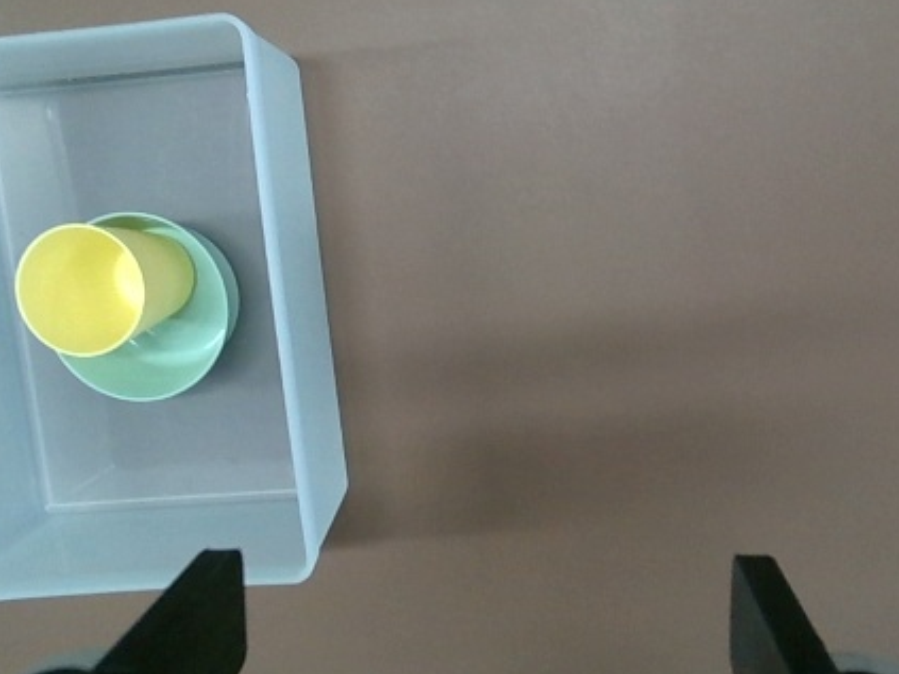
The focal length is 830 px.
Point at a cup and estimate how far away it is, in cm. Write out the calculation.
Location: (96, 288)
Opposite edges: (105, 228), (105, 351)
Apparent size = 351 - 228 = 123 px
Real size ≈ 7.3 cm
Distance from the camera = focal length * real size / apparent size = 830 * 7.3 / 123 = 49.3 cm
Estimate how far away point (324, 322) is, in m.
0.545
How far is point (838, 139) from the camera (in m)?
0.531
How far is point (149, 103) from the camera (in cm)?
54.8
